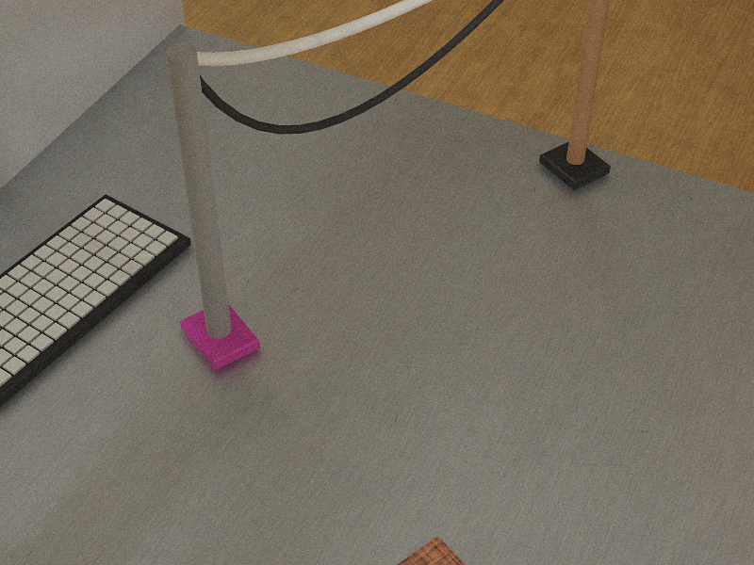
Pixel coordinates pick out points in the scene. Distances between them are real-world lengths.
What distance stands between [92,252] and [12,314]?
11.4 cm

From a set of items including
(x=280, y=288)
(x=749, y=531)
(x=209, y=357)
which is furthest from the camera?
(x=280, y=288)

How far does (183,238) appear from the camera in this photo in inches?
52.52

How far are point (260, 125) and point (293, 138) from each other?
1.285ft

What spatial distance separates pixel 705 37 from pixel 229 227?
1834 mm

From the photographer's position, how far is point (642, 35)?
2.852 meters

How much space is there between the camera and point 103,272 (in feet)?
4.238

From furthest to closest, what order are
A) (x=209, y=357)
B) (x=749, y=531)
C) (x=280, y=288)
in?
(x=280, y=288) → (x=209, y=357) → (x=749, y=531)

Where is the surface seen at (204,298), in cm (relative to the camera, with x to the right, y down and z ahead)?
(-17.1, 1.6, 118.9)

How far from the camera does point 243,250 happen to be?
134.2 centimetres

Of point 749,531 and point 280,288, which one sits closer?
point 749,531

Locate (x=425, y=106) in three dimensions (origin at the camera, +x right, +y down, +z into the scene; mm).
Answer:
(62, -225, 1528)

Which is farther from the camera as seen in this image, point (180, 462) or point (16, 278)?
point (16, 278)

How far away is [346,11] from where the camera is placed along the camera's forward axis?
2.921 metres

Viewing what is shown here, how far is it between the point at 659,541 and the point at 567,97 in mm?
1738

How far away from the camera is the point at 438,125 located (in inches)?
59.09

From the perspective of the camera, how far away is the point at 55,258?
1.307 meters

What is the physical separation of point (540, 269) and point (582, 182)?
0.152 m

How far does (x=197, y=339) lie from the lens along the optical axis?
1.227 meters

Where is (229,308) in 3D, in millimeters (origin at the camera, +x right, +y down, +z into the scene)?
(-155, 27, 1257)

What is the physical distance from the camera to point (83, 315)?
124.9cm

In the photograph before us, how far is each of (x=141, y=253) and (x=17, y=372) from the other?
197mm

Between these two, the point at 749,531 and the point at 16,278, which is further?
the point at 16,278
